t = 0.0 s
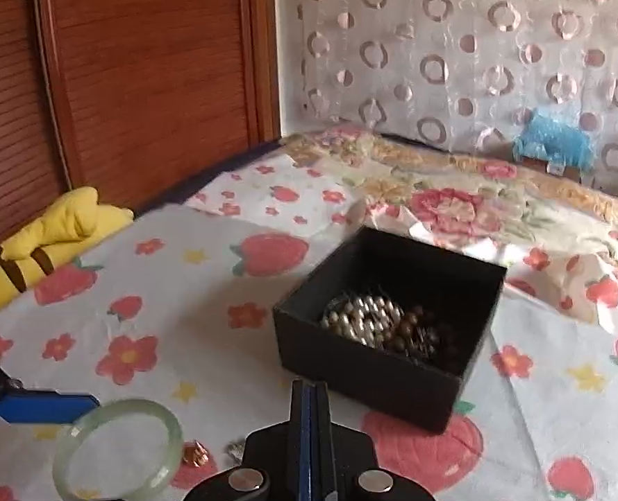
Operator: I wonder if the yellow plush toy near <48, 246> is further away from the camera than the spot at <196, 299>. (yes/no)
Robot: Yes.
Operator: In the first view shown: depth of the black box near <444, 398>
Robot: 225 millimetres, roughly.
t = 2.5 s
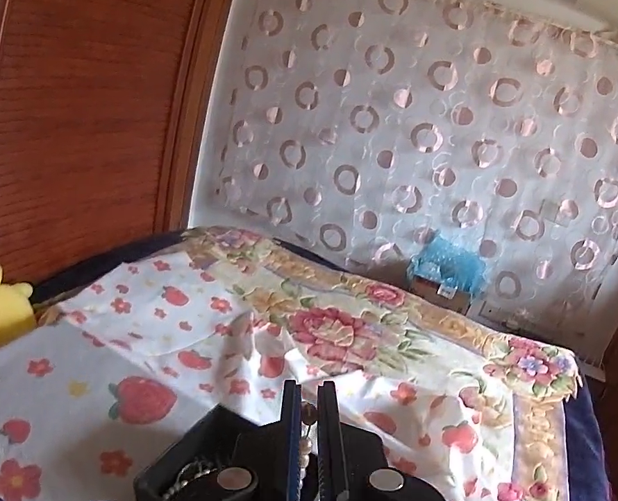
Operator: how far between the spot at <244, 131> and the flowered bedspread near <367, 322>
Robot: ~1441 millimetres
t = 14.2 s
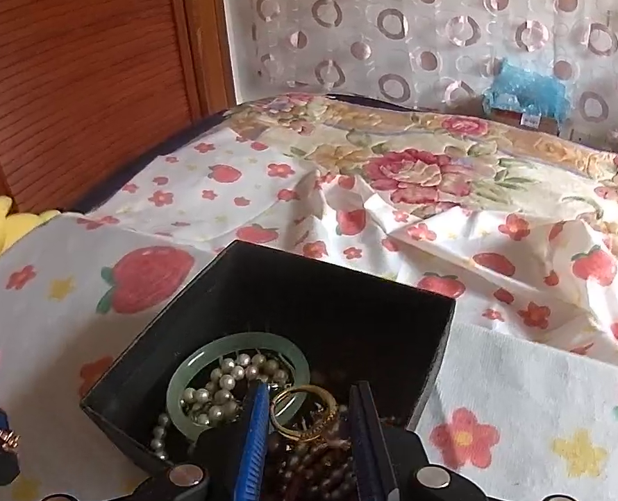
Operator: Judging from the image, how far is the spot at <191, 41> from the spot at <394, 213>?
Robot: 860 millimetres
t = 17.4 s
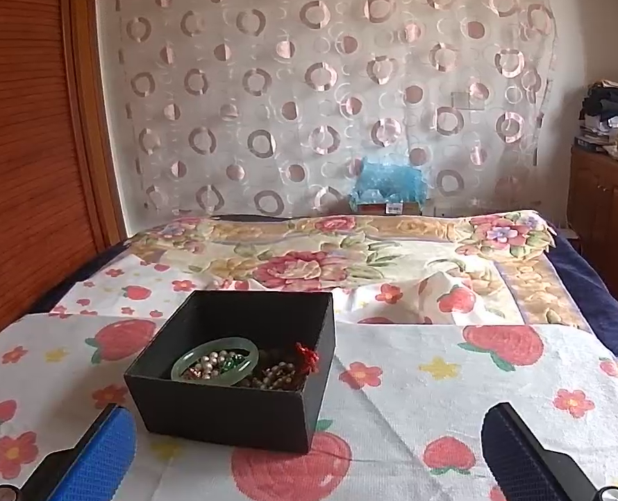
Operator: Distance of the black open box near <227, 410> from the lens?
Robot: Approximately 256 millimetres.
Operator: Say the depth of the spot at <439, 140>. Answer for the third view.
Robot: 1133 millimetres, roughly.
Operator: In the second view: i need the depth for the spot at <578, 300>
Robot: Approximately 1822 millimetres.
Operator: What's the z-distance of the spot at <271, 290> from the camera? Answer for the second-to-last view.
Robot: The spot at <271, 290> sits about 237 millimetres away.
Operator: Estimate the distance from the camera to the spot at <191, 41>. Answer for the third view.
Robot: Its depth is about 1182 millimetres.
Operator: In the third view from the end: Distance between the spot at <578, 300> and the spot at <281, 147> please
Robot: Roughly 1733 millimetres.
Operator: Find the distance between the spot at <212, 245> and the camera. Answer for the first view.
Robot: Approximately 454 millimetres.
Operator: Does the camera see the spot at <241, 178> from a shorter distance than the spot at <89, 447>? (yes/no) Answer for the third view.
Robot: No.
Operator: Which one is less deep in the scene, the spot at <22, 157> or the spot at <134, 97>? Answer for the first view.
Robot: Looks like the spot at <22, 157>.
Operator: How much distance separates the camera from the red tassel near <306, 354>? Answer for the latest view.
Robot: It's about 266 millimetres away.
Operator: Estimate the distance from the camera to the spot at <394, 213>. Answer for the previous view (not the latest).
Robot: It's roughly 827 millimetres from the lens.
